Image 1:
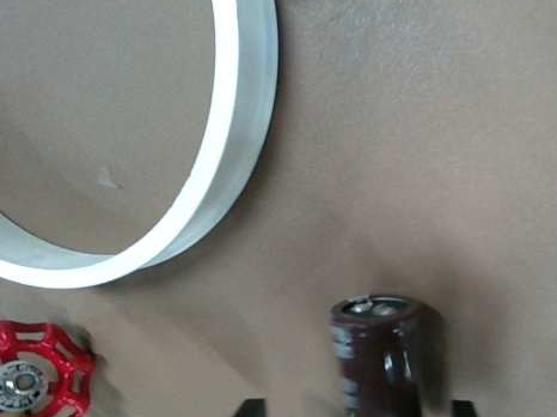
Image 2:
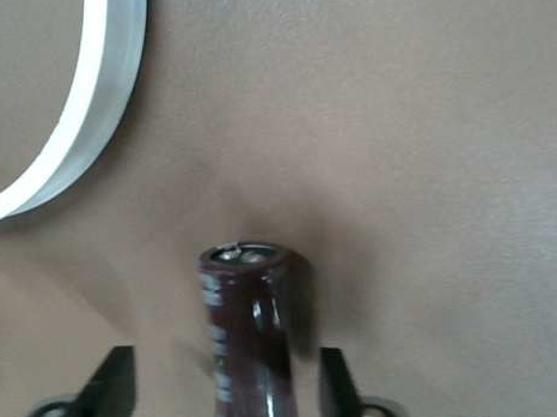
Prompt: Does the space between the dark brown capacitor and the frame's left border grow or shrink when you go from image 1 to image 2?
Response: shrink

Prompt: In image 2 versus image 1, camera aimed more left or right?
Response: right

